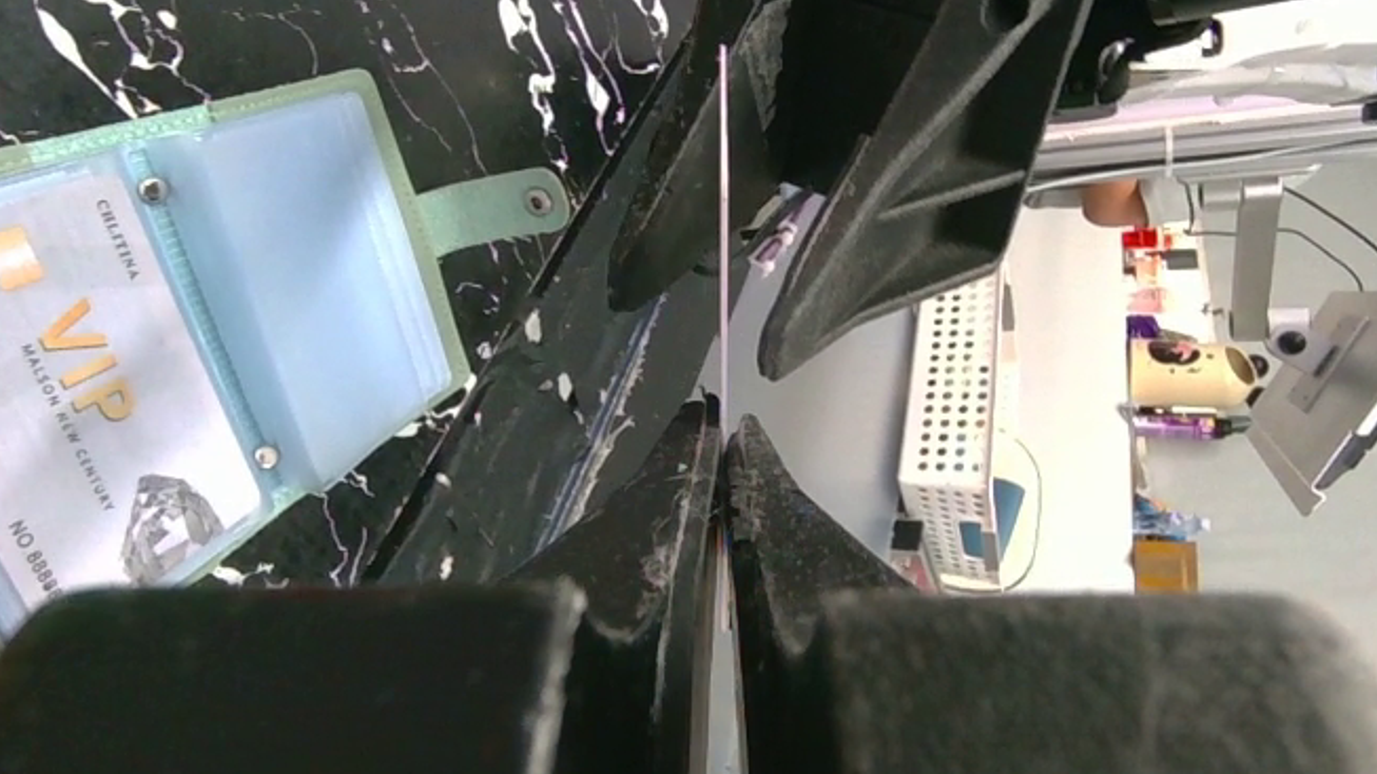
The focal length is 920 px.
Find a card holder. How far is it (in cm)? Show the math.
Pixel: (154, 330)
Edges: (64, 137), (281, 509)
Size in the image = sqrt((281 - 64)^2 + (509 - 137)^2) = 431 px
Actual size ≈ 9.9 cm
Depth = focal length * actual size / size in the image = 920 * 9.9 / 431 = 21.1 cm
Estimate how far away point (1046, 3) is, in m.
0.170
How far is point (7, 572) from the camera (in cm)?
17.3
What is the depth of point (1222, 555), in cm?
263.7
